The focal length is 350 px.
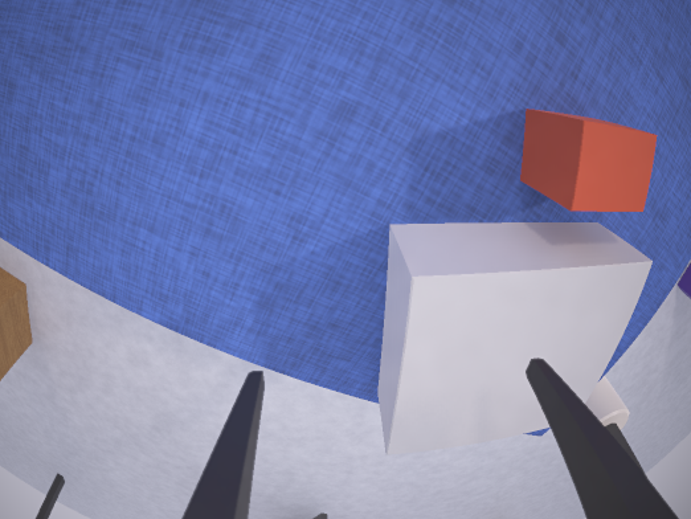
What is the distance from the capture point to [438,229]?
0.181 meters

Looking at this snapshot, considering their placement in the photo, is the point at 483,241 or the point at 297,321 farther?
the point at 297,321

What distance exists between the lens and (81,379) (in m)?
1.148

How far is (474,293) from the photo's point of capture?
143 millimetres

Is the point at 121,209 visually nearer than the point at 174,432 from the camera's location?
Yes

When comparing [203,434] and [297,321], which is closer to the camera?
[297,321]

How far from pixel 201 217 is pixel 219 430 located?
1.403 m

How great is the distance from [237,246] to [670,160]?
1.028 ft

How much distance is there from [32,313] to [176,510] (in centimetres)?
177.6

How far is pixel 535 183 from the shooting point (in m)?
0.162

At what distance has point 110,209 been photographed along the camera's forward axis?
174 mm

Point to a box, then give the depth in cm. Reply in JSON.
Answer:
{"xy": [494, 325], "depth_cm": 15.2}

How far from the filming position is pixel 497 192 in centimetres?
18.2

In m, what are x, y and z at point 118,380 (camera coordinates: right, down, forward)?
(-0.908, 0.503, 1.140)

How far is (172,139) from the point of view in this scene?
15.9 centimetres

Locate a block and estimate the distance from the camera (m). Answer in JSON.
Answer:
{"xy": [587, 162], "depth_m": 0.123}

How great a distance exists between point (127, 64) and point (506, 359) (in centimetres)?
25.3

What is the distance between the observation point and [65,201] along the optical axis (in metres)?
0.169

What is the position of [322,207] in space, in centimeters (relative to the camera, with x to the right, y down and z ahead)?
(-1.2, -2.8, 18.2)
